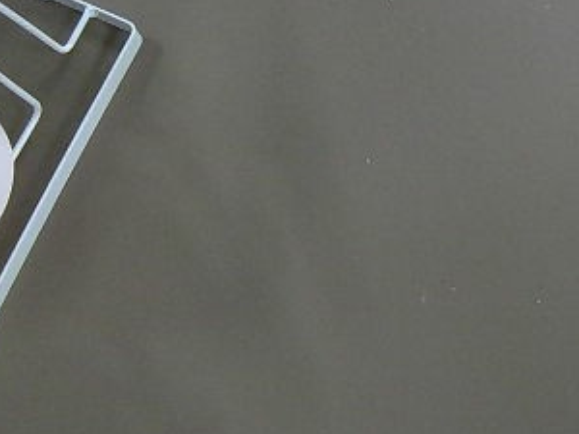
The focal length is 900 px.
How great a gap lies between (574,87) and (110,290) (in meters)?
0.25

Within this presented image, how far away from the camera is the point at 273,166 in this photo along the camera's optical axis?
0.45m

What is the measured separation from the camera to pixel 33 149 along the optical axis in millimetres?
464

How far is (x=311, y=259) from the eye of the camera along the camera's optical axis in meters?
0.44

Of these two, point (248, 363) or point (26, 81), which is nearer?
point (248, 363)

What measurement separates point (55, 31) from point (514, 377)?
11.41 inches

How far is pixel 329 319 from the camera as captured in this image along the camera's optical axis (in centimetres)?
43.5

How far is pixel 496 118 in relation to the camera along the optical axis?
0.45 m

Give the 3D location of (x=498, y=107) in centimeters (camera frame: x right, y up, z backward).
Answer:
(10.6, 5.6, -44.8)

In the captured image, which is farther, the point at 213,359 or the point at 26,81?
the point at 26,81

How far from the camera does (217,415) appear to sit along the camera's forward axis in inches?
16.96

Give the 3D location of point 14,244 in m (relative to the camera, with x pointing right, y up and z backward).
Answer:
(-0.131, -0.012, -0.455)

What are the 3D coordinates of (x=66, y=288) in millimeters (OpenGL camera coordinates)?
(-105, -33, -450)

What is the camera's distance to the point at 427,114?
0.45m

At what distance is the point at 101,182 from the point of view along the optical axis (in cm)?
45.9

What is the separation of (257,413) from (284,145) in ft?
0.42

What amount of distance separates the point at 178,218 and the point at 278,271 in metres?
0.06

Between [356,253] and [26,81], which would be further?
[26,81]

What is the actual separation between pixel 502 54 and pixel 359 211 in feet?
0.36

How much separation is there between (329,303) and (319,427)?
2.24 inches

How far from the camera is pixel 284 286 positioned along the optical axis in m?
0.44
